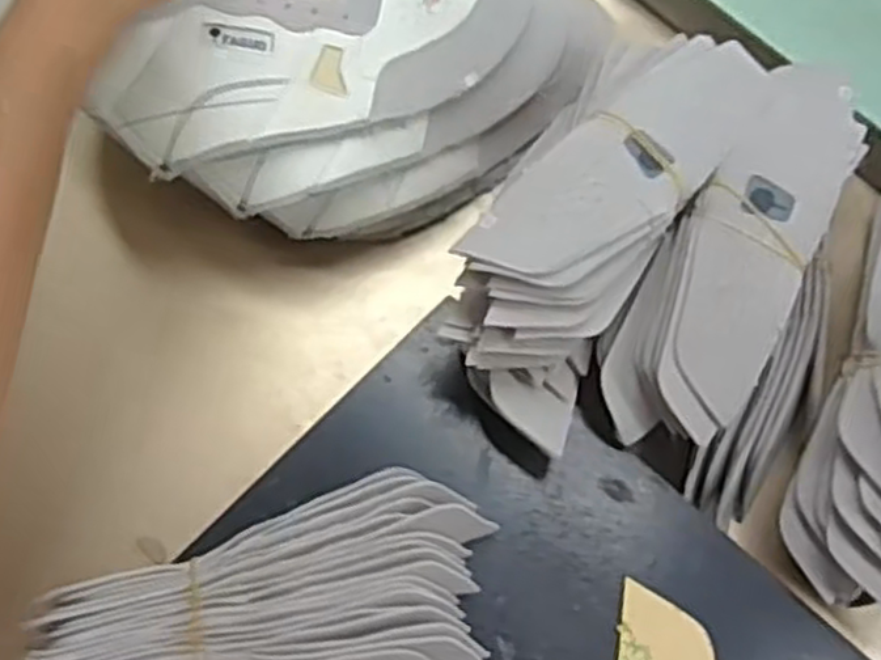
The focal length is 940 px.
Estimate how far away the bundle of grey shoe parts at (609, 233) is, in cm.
45.8
